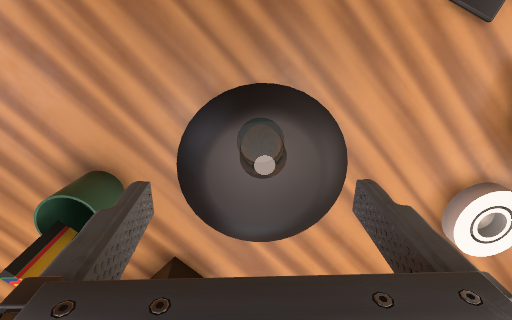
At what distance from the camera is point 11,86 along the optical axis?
1.112 ft

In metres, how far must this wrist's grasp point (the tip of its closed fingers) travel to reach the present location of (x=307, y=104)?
0.216

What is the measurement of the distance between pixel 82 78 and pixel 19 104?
0.084m

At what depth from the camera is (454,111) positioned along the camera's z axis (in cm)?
36.8

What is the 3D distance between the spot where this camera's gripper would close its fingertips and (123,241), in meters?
0.070

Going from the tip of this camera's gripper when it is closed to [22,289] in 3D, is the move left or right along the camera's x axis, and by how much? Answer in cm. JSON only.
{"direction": "left", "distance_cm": 6.4}

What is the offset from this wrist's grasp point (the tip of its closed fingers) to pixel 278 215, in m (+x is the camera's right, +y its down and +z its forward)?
(0.030, 0.053, 0.225)

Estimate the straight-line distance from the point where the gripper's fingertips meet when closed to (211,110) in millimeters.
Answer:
209

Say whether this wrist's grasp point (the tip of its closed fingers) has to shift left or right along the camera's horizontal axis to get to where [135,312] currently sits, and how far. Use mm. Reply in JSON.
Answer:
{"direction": "left", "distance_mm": 25}

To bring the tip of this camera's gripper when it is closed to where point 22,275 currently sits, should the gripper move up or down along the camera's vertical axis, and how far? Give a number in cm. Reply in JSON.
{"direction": "down", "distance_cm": 8.0}

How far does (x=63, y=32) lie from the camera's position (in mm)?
321

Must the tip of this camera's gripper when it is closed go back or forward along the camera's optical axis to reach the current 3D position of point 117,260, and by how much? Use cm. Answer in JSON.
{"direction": "back", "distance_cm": 5.0}

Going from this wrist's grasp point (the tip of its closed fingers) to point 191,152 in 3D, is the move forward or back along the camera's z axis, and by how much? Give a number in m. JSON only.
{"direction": "forward", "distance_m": 0.198}

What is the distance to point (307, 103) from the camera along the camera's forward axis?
351mm

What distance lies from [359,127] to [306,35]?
0.130 meters

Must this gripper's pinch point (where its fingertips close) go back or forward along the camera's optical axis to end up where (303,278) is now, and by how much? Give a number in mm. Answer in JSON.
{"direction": "back", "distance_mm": 89}

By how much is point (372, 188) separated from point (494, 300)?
0.275ft

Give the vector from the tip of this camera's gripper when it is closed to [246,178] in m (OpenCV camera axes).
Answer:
(-0.011, 0.003, 0.204)

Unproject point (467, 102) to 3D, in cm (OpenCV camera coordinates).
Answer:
(26.2, -7.1, 36.5)

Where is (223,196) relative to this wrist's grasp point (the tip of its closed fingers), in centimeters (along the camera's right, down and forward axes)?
(-4.1, 2.6, 21.2)
